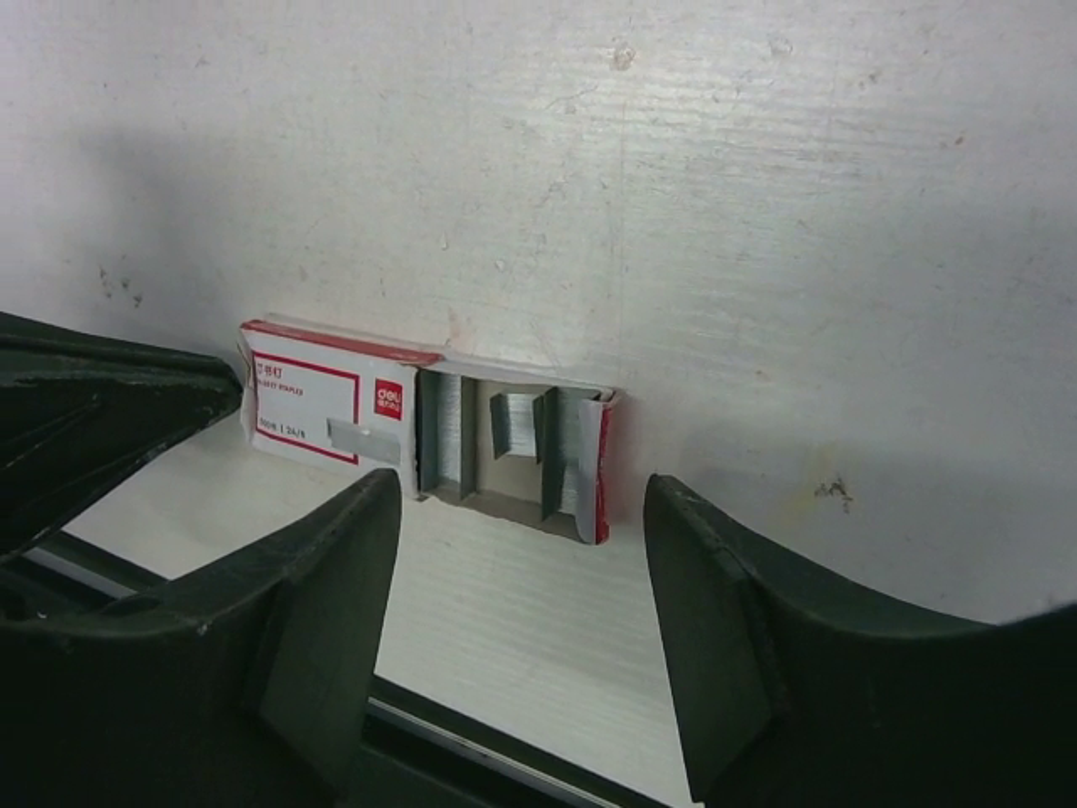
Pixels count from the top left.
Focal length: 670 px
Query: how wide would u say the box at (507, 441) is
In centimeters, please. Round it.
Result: 4 cm
